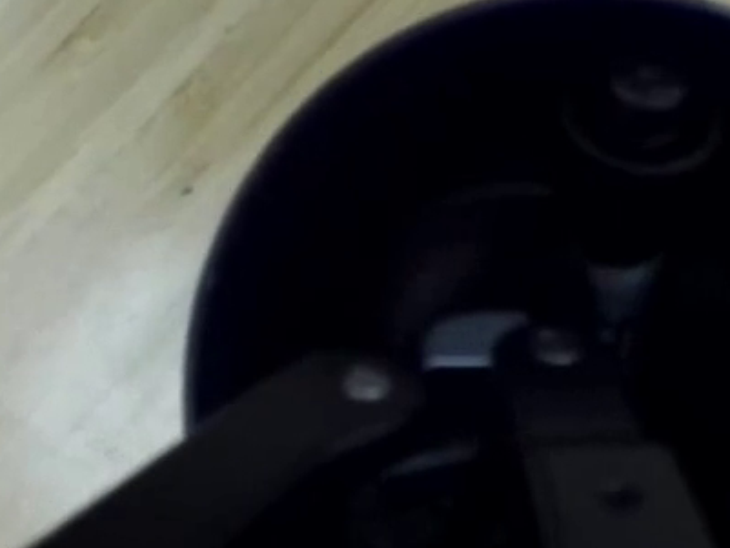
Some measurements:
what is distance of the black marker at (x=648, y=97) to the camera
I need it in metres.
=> Looks like 0.151 m.
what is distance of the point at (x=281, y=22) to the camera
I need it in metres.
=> Looks like 0.261 m.
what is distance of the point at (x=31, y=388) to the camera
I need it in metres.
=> Looks like 0.261 m.
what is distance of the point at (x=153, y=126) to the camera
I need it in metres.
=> Looks like 0.261 m.
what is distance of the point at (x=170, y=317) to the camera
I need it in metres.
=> Looks like 0.261 m.
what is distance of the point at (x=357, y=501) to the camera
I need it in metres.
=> Looks like 0.116 m.
